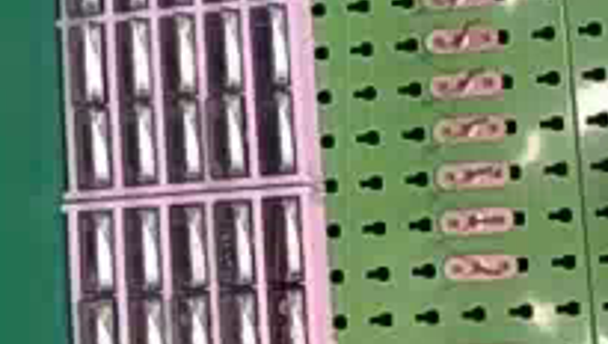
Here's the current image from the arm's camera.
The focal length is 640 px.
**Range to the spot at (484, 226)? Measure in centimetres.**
approx. 67.8cm

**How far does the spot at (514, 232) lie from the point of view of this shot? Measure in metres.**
approx. 0.676m

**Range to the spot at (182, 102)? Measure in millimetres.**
approx. 578mm

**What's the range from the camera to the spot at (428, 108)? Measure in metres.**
approx. 0.700m

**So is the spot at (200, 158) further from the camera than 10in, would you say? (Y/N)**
Y

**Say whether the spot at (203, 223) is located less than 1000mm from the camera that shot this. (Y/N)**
Y

